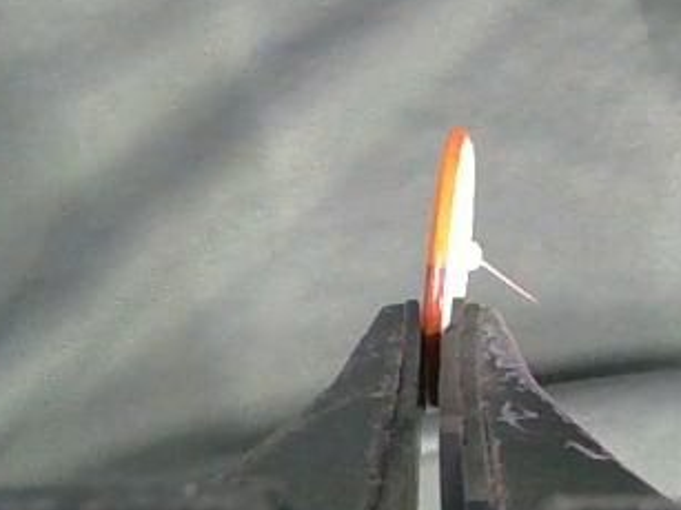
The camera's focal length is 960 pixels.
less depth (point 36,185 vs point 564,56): Point 36,185.
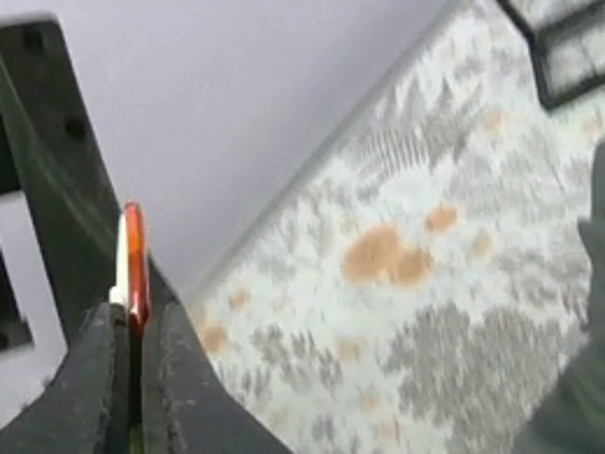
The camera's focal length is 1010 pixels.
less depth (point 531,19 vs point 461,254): Point 461,254.
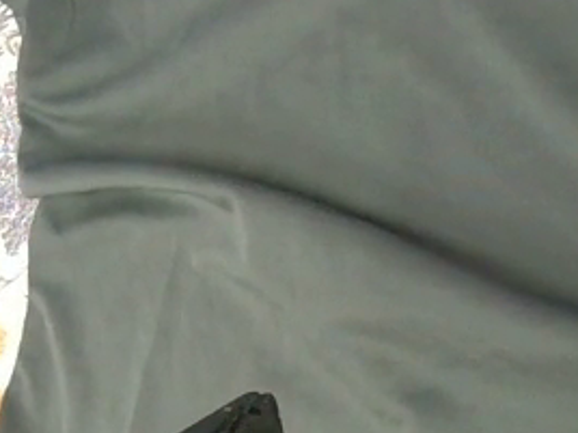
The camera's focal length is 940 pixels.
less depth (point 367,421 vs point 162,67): Point 367,421.
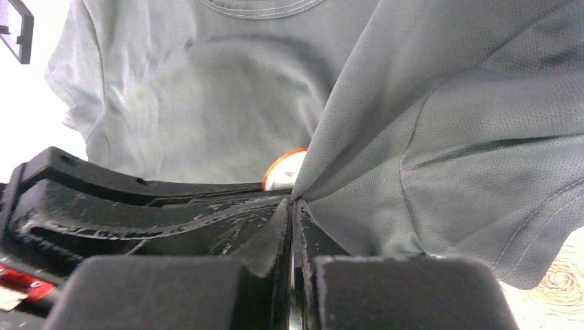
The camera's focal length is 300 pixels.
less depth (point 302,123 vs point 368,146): Point 368,146.
